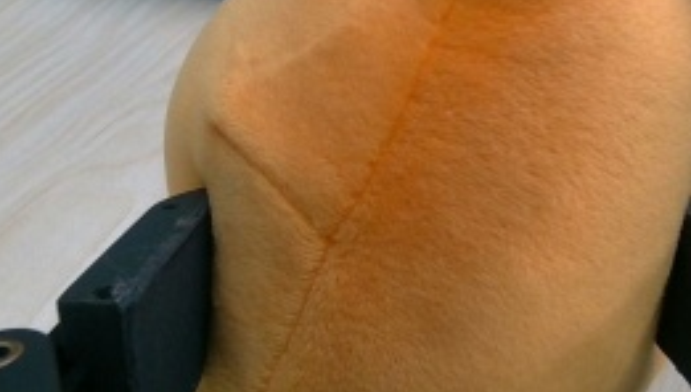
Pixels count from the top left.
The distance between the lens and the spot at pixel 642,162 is 2.7 inches.
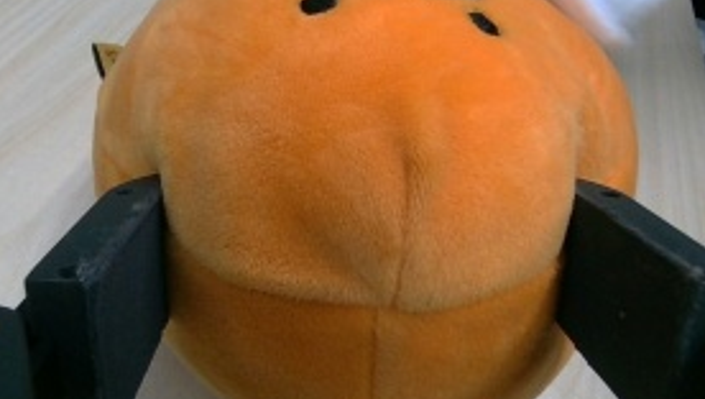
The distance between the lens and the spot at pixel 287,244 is 2.9 inches.
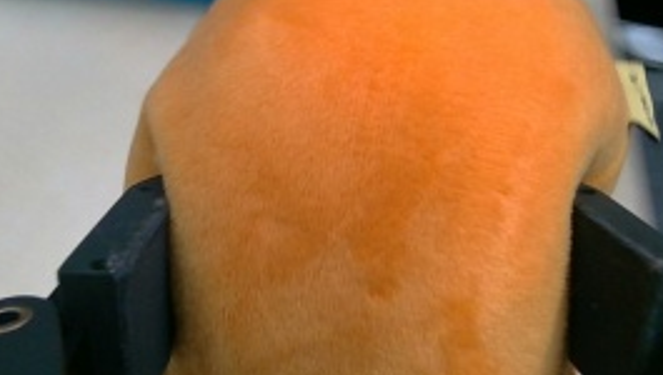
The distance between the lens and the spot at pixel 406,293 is 2.8 inches.
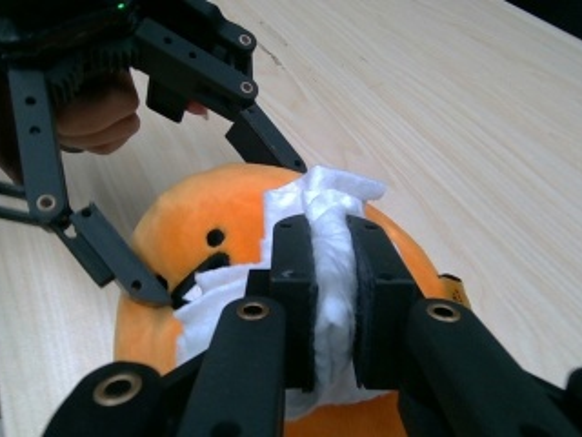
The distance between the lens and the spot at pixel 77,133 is 6.5 inches.
